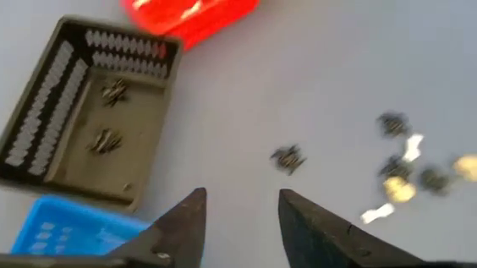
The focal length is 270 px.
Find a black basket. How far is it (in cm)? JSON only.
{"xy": [88, 118], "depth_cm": 26.5}
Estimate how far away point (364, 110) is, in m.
0.286
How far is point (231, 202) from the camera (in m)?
0.249
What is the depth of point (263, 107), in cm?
28.1
